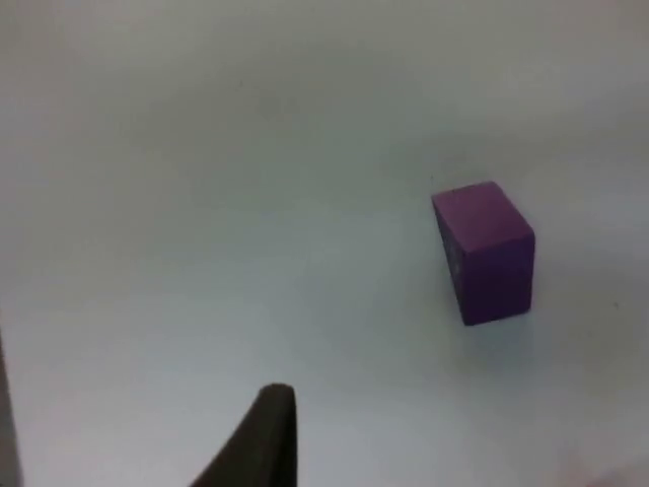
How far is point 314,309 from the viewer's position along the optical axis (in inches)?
10.40

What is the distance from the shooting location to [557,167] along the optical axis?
0.276 meters

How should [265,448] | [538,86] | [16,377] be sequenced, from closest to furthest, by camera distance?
[265,448] → [16,377] → [538,86]

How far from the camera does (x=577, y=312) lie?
26.8 centimetres

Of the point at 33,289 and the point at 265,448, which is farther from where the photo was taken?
the point at 33,289

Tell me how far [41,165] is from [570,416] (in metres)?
0.249

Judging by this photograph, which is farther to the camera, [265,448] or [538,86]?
[538,86]

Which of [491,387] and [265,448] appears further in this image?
[491,387]

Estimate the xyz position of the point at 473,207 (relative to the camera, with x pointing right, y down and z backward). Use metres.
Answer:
(0.061, -0.022, -0.253)

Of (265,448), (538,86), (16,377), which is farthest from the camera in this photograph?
(538,86)

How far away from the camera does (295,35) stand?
281 mm

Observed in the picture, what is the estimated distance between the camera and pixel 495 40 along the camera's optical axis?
28.4 cm

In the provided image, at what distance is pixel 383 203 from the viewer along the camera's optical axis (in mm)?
271

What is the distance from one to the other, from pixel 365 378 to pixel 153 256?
0.104 m

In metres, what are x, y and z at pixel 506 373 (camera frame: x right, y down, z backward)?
(0.078, 0.048, -0.264)

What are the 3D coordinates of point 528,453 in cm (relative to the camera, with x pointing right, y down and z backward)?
(8.6, 8.0, -26.0)

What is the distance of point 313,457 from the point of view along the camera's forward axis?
25.6cm

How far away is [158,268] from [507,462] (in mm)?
167

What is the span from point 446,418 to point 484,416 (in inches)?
0.62

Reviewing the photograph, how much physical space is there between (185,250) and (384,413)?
0.359ft

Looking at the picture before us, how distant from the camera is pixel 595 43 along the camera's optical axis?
284 mm

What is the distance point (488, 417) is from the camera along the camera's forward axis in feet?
0.857

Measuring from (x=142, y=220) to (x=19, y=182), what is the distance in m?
0.055
